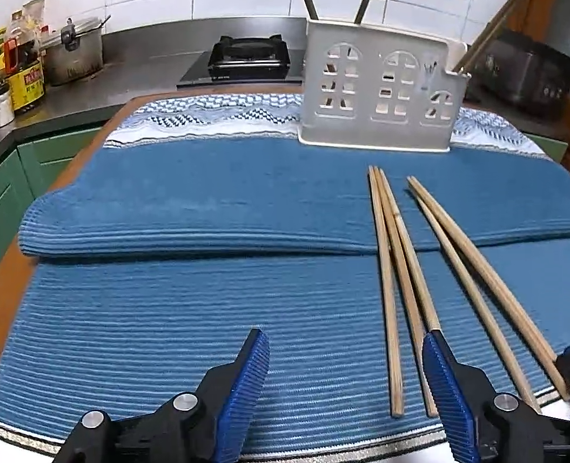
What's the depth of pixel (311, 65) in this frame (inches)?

12.4 inches.

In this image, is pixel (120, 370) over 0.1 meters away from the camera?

Yes.

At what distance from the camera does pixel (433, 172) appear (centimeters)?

33.7 centimeters.

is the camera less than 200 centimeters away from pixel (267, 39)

Yes.

